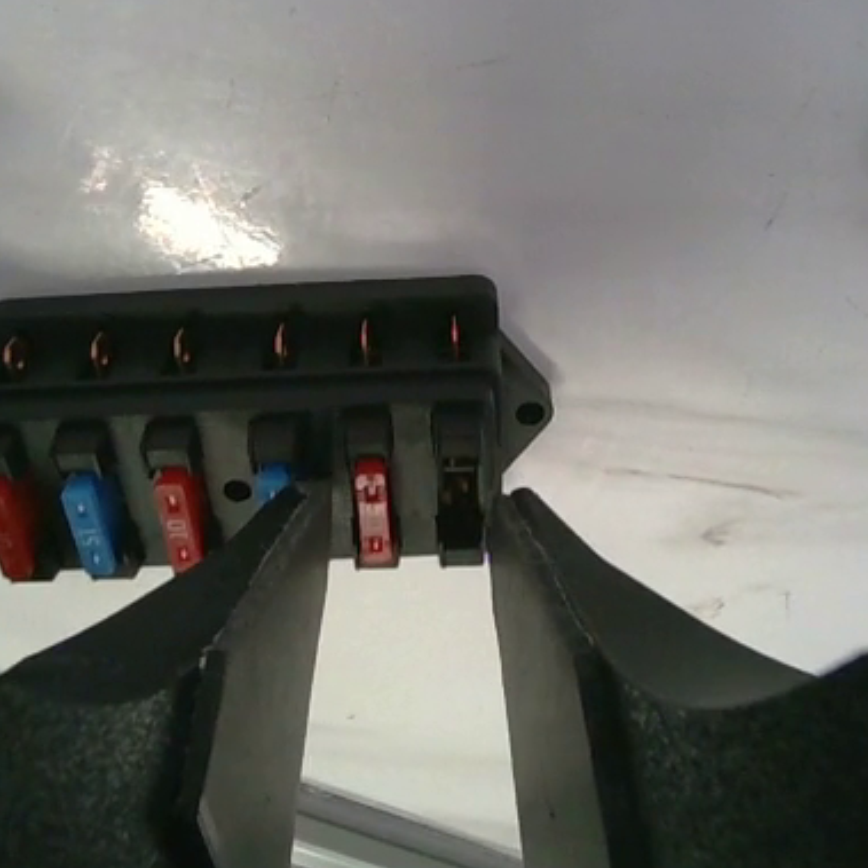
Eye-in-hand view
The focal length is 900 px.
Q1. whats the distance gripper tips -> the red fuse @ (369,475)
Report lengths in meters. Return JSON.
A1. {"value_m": 0.006}

